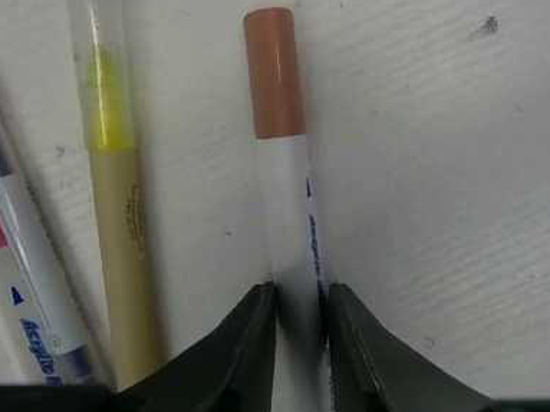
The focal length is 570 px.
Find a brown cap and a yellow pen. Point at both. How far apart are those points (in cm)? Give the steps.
Brown cap: at (273, 72), depth ≈ 13.2 cm
Yellow pen: at (95, 7), depth ≈ 13.7 cm
Offset in the image plane ≈ 4.7 cm
Depth offset = 13.7 − 13.2 = 0.5 cm
Straight-line distance = √(offset in the image plane² + depth offset²) = √(4.7² + 0.5²) = 4.7 cm
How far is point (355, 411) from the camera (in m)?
0.09
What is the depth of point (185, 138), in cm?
14.7
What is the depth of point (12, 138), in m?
0.15
